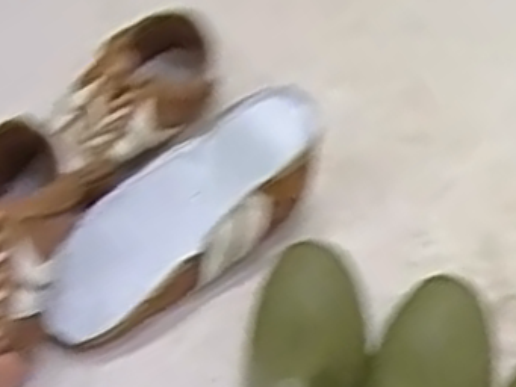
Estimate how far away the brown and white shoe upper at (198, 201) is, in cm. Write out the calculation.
Edges: (41, 323), (320, 122)
Actual size ≈ 25.1 cm
Size in pixels = √((320 - 41)² + (323 - 122)²) = 344 px
Focal length ≈ 1060 px
Depth = focal length × actual size / size in pixels = 1060 × 25.1 / 344 = 77.3 cm
